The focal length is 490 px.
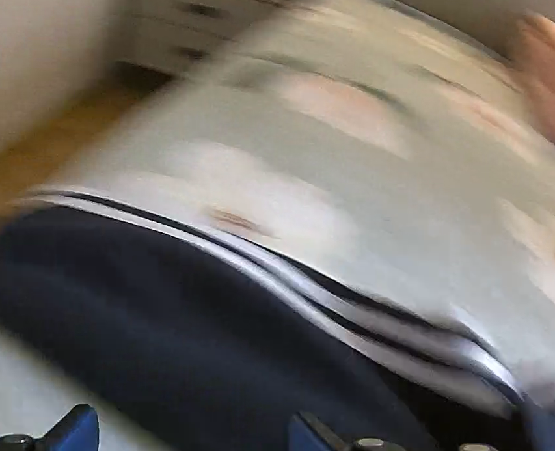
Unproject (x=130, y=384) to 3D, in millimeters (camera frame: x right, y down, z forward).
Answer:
(-71, 78, 223)

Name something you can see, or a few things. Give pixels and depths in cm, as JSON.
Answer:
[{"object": "white nightstand", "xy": [192, 9], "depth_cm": 132.6}, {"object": "hoodie", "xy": [173, 333], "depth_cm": 24.2}]

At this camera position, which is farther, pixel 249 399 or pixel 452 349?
pixel 452 349

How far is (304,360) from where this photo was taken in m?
0.249

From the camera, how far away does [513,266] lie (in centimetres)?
42.4

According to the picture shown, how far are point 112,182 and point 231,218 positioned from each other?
0.302ft

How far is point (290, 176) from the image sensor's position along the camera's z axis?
41.1 cm

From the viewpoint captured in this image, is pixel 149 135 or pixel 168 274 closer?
pixel 168 274

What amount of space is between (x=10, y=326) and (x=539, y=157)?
2.411 ft

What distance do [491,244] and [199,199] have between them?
277 mm

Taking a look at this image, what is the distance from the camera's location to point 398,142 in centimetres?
52.9

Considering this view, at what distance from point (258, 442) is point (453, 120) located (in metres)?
0.562

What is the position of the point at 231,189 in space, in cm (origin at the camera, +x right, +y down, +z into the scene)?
(-3.4, -2.8, 37.6)

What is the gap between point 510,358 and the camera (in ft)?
1.085

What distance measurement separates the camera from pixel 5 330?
0.231m

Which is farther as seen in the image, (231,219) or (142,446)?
(231,219)

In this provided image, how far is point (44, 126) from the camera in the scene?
48.48 inches

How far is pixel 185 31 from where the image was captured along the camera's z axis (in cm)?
137.3
